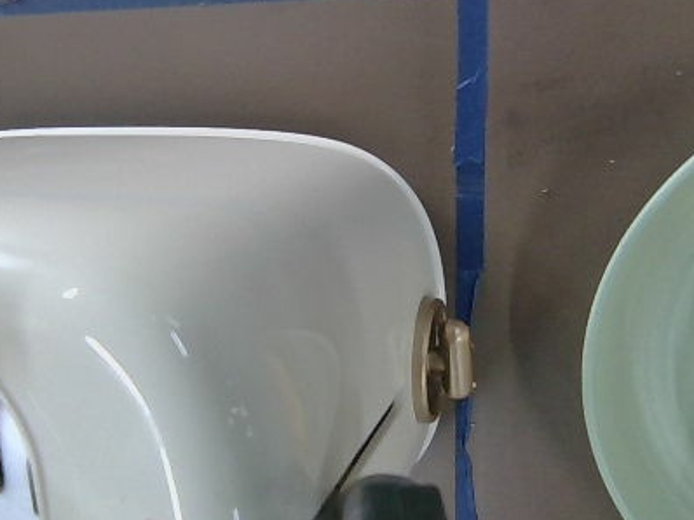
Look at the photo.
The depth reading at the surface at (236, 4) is 11.3 inches.
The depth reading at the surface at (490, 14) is 10.3 inches.
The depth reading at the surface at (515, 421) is 11.8 inches.
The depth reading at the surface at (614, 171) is 10.4 inches.
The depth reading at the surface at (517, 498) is 12.2 inches.
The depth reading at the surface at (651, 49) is 9.8 inches.
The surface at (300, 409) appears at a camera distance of 6.5 inches.
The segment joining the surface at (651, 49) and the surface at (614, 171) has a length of 1.6 inches.
